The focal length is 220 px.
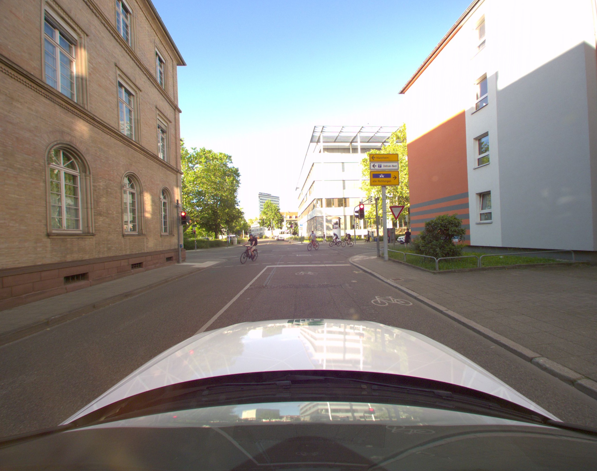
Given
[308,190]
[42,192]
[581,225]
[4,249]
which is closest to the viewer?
[4,249]

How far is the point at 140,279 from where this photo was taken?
8.74 metres

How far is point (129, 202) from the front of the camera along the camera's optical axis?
33.5ft

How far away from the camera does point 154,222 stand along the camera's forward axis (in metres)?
11.9

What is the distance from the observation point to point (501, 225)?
1015 cm

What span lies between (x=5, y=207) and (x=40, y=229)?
3.08 ft

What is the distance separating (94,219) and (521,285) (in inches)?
517

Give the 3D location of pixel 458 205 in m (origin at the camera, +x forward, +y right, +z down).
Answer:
(12.53, 8.75, -1.57)

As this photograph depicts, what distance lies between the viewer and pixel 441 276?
7.10m

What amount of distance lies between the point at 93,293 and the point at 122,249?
3.14 m

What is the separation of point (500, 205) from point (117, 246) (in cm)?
1663

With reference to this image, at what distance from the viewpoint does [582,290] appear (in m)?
4.80

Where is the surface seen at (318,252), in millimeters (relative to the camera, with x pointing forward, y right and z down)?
(18329, 1271, 1518)

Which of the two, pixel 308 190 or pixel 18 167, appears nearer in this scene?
pixel 18 167

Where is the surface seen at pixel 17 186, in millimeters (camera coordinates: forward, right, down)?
(5636, -7198, -1199)

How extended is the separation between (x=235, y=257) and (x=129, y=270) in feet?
25.8

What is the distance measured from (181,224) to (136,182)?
150 inches

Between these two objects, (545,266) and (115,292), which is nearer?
(115,292)

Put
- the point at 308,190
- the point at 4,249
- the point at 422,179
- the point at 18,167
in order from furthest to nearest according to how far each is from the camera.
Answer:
the point at 308,190 → the point at 422,179 → the point at 18,167 → the point at 4,249

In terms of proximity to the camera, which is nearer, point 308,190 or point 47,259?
point 47,259

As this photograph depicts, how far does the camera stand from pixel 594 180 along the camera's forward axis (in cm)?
724

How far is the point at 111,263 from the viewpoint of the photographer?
8.61 metres

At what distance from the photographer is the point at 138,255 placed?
10.3 m
